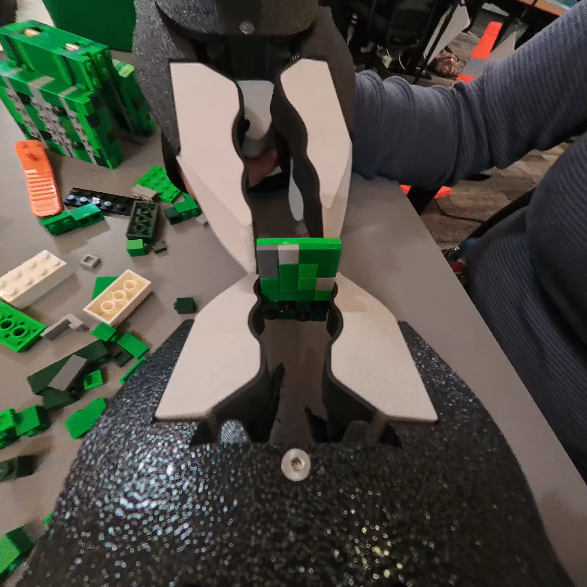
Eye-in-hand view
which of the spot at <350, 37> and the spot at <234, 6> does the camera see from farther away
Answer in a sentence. Between the spot at <234, 6> and the spot at <350, 37>, the one that lies farther from the camera is the spot at <350, 37>.
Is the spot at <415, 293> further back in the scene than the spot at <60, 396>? Yes
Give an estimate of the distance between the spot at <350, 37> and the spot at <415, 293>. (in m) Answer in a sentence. The straight-line distance between the spot at <350, 37> and the spot at <415, 293> is 2.921 m.
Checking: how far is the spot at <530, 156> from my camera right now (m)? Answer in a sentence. The spot at <530, 156> lies at roughly 2.226 m from the camera.
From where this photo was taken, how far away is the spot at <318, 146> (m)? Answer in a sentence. The distance from the camera to the spot at <318, 146> comes out to 0.106 m.
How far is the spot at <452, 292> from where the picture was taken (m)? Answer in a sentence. The distance from the camera to the spot at <452, 292> comes out to 0.219 m.
